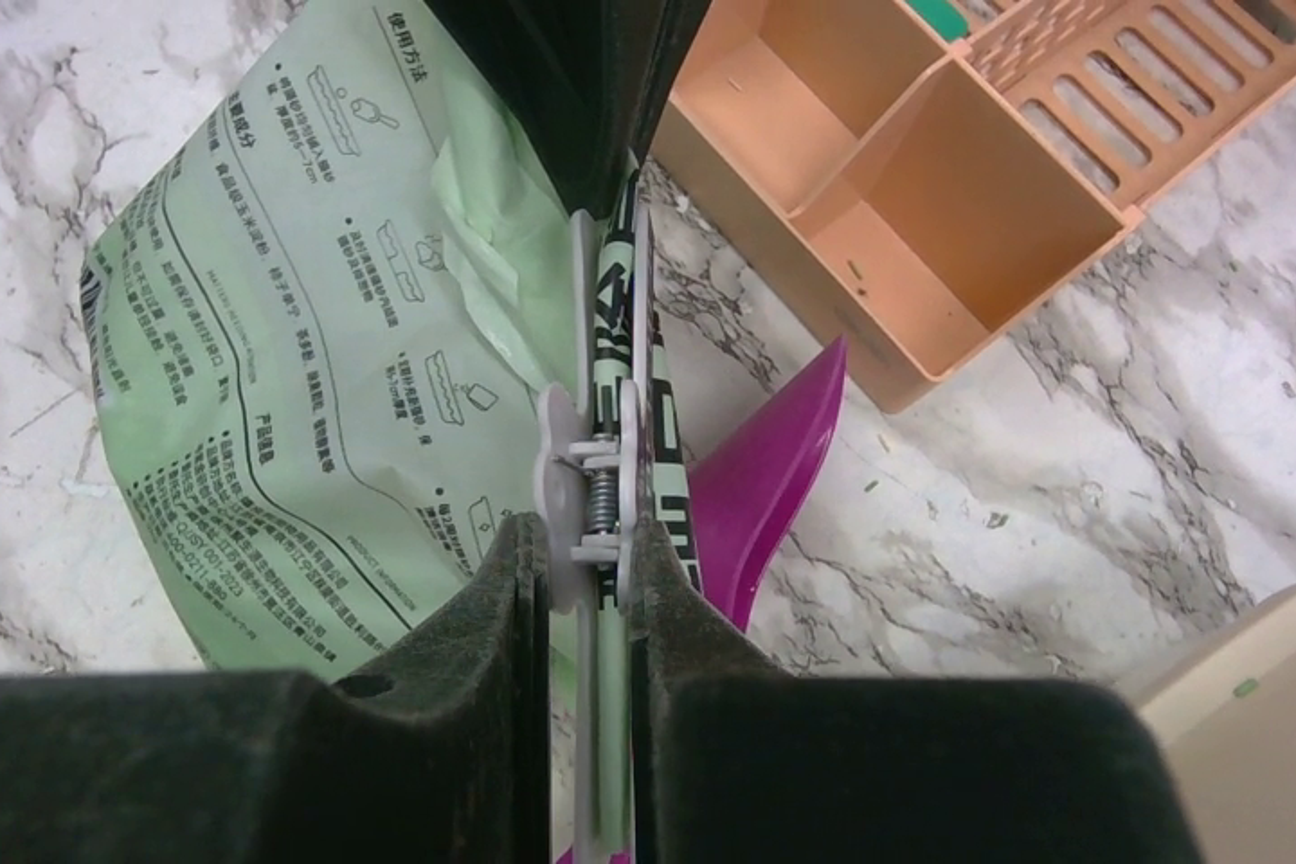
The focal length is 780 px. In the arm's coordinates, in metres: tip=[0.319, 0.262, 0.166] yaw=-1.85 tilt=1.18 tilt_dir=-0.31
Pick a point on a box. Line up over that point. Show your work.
Box: pixel (920, 171)
Going straight down, the gripper lands at: (581, 609)
Error right in the picture ≈ 0.130 m
Error up in the picture ≈ 0.165 m
Picture right, in the arm's axes = (cos(yaw), sin(yaw)) = (cos(-1.85), sin(-1.85)) = (-0.276, -0.961)
Picture up, in the arm's axes = (-sin(yaw), cos(yaw)) = (0.961, -0.276)
Move = error right × picture right + error up × picture up = 0.130 × (-0.276, -0.961) + 0.165 × (0.961, -0.276) = (0.123, -0.170) m
New position = tip + move = (0.319, 0.262) + (0.123, -0.170) = (0.442, 0.092) m
Length of the move = √(0.123² + (-0.170)²) = 0.210 m
Lined up to begin with (within 0.02 m)? 0.210 ≥ 0.02, so no
